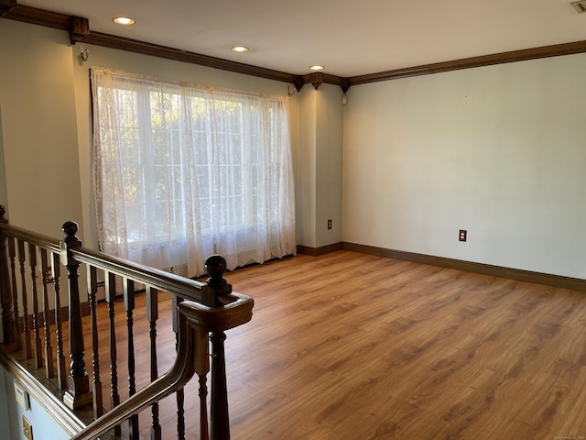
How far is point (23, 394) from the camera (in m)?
2.680
